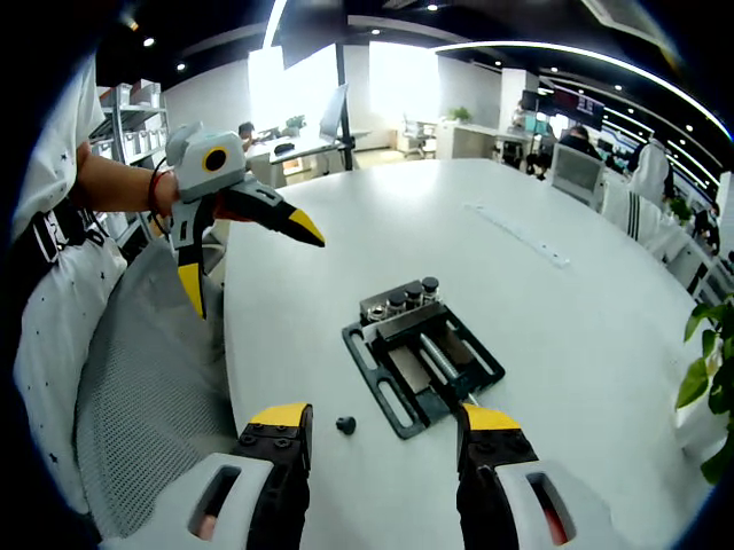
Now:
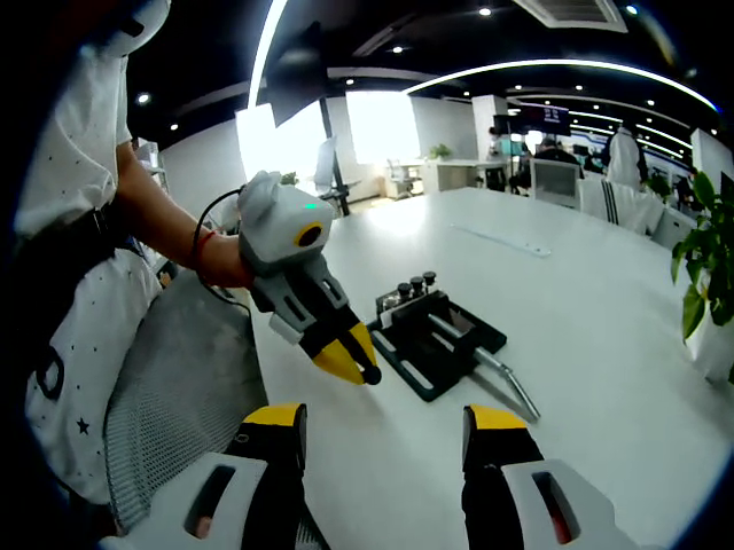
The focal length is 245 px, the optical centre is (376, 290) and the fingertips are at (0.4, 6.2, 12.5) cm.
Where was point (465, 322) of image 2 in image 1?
[462, 348]
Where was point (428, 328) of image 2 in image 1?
[418, 349]
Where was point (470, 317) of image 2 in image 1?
[469, 339]
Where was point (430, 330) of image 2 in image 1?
[420, 352]
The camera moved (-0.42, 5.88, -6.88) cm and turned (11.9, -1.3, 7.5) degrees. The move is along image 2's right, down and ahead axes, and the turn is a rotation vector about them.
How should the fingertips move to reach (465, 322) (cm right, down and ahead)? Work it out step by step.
In image 1: (462, 348)
Lens distortion: small
Without the rotation = (462, 348) rotated by (-11.9, 1.3, -7.5) degrees = (486, 392)
Shift in y = 392 − 322 = 70 px
Pixels from centre = 392 − 290 = 102 px
Depth = (focal length × move down − pixels from centre × move ahead) / shift = (245 × 5.88 − 102 × (-6.88)) / 70 = (1440.6 − (-701.76)) / 70 = 2142.36 / 70 = 30.6 cm
Right of the camera ≈ 11.6 cm
Down from the camera ≈ 4.2 cm
Offset = (right, down, depth) − fingertips = (11.6, 4.2, 30.6) − (0.4, 6.2, 12.5) = (11.2, -2.0, 18.1) cm
Is that point where the fingertips would close? no
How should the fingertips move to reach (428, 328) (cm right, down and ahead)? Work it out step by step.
In image 1: (418, 349)
Lens distortion: small
Without the rotation = (418, 349) rotated by (-11.9, 1.3, -7.5) degrees = (439, 400)
Shift in y = 400 − 328 = 72 px
Pixels from centre = 400 − 290 = 110 px
Depth = (focal length × move down − pixels from centre × move ahead) / shift = (245 × 5.88 − 110 × (-6.88)) / 72 = (1440.6 − (-756.8)) / 72 = 2197.4 / 72 = 30.5 cm
Right of the camera = (x − centre x) × depth / focal length = (428 − 376) × 30.5 / 245 = 6.5 cm
Down from the camera = (y − centre y) × depth / focal length = (328 − 290) × 30.5 / 245 = 4.7 cm
Offset = (right, down, depth) − fingertips = (6.5, 4.7, 30.5) − (0.4, 6.2, 12.5) = (6.1, -1.5, 18.0) cm
Is that point where the fingertips would close? no
